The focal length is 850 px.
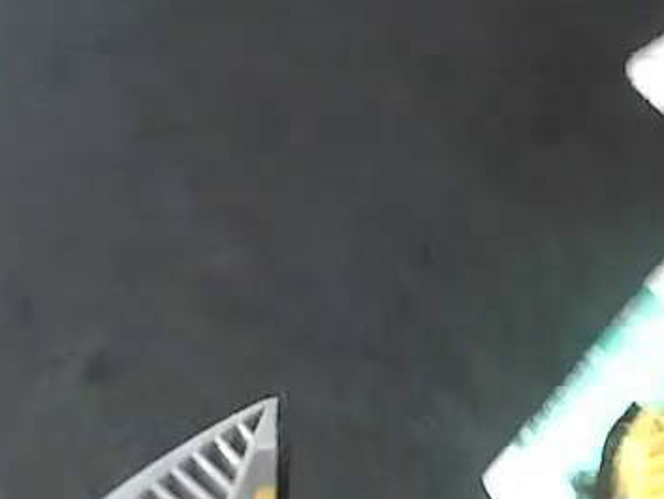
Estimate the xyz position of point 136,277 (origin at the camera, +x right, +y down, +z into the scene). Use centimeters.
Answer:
(-5.9, 0.8, 25.6)

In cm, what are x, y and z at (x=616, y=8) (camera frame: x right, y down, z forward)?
(6.7, -5.7, 20.3)

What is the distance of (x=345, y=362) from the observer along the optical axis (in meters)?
0.232

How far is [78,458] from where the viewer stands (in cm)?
26.6

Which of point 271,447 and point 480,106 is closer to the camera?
point 271,447

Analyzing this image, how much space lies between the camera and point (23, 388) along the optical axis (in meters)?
0.274

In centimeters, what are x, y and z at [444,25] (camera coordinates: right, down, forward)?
(2.9, -5.8, 21.8)

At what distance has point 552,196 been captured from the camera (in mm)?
209

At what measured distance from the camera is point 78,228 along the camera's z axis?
26.4 cm

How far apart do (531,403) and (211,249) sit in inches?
3.86

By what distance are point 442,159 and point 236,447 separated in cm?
12.1

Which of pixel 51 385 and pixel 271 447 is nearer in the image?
pixel 271 447

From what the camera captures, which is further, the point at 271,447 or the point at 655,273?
the point at 655,273

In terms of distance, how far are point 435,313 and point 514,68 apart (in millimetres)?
65

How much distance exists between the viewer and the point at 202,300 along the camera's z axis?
0.813 feet

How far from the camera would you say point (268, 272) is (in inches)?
9.43

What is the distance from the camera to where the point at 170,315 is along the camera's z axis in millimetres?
252

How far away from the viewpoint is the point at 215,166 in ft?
0.804

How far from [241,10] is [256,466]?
0.160 metres

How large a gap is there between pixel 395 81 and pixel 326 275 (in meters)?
0.055

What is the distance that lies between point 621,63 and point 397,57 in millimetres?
56
